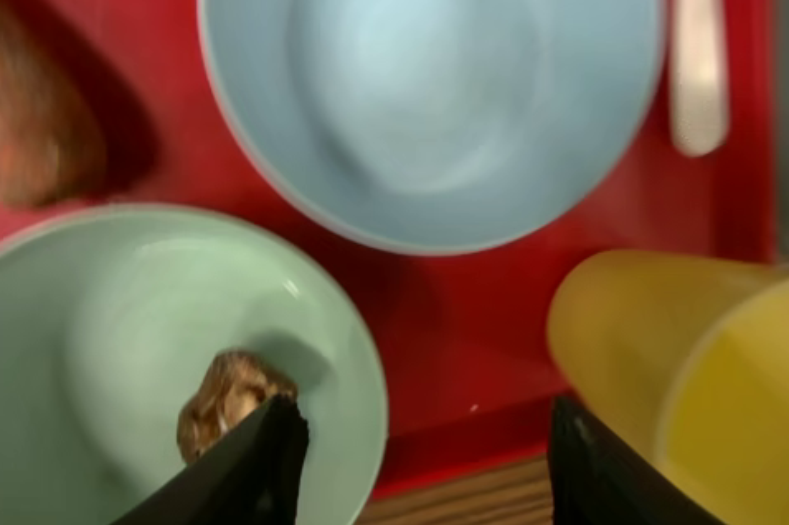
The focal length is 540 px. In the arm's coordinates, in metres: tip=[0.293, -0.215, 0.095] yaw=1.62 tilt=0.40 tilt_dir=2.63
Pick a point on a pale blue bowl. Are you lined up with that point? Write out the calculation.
Pale blue bowl: at (434, 60)
Where the gripper would land: (362, 293)
Error right in the picture ≈ 0.024 m
Error up in the picture ≈ 0.081 m
Picture right, in the arm's axes = (cos(yaw), sin(yaw)) = (cos(1.62), sin(1.62)) = (-0.049, 0.999)
Picture up, in the arm's axes = (-sin(yaw), cos(yaw)) = (-0.999, -0.049)
Move = error right × picture right + error up × picture up = 0.024 × (-0.049, 0.999) + 0.081 × (-0.999, -0.049) = (-0.082, 0.020) m
Goal = tip + move = (0.293, -0.215) + (-0.082, 0.020) = (0.211, -0.195) m
Length of the move = √((-0.082)² + 0.020²) = 0.084 m
Lined up (within 0.02 m)? 0.084 ≥ 0.02, so no
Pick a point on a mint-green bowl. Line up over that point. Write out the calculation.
Mint-green bowl: at (65, 340)
Where the gripper would land: (362, 293)
Error right in the picture ≈ -0.091 m
Error up in the picture ≈ -0.009 m
Picture right, in the arm's axes = (cos(yaw), sin(yaw)) = (cos(1.62), sin(1.62)) = (-0.049, 0.999)
Picture up, in the arm's axes = (-sin(yaw), cos(yaw)) = (-0.999, -0.049)
Move = error right × picture right + error up × picture up = -0.091 × (-0.049, 0.999) + (-0.009) × (-0.999, -0.049) = (0.013, -0.090) m
Goal = tip + move = (0.293, -0.215) + (0.013, -0.090) = (0.306, -0.305) m
Length of the move = √(0.013² + (-0.090)²) = 0.091 m
Lined up before moving (within 0.02 m)? 0.091 ≥ 0.02, so no
